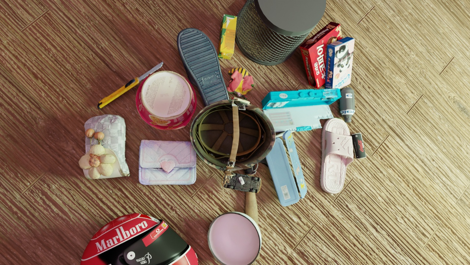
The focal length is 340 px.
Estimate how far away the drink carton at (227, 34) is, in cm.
102.3
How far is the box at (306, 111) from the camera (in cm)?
102.3
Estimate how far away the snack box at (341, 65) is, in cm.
104.5
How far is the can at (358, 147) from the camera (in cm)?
108.3
